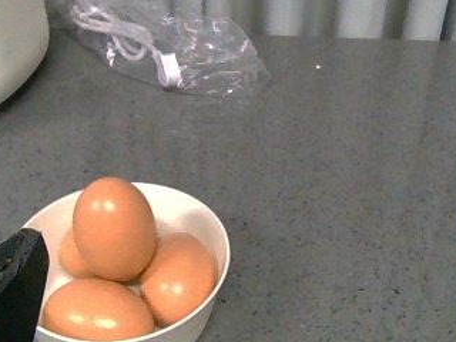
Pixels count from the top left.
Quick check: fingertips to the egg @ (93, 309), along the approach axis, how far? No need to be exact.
Roughly 12cm.
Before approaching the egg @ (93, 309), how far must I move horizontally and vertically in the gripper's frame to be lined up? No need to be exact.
The gripper should go 7cm left and 15cm down.
